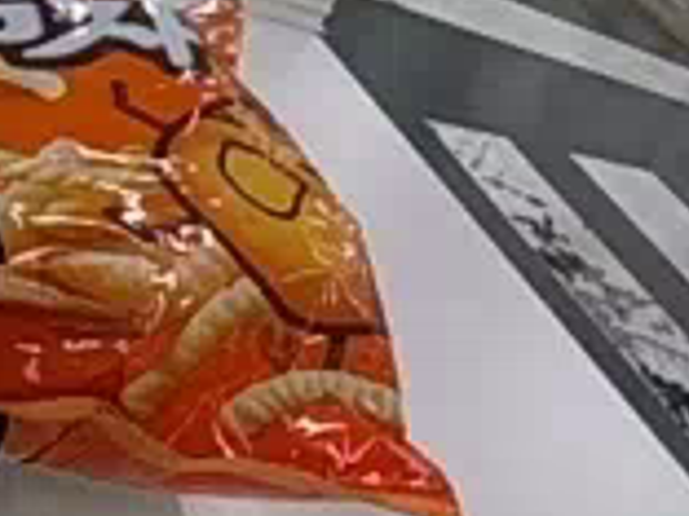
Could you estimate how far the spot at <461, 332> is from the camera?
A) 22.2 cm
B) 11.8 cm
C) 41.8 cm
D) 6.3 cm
C
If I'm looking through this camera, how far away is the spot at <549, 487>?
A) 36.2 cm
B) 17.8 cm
A
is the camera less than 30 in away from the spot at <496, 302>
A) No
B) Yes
B
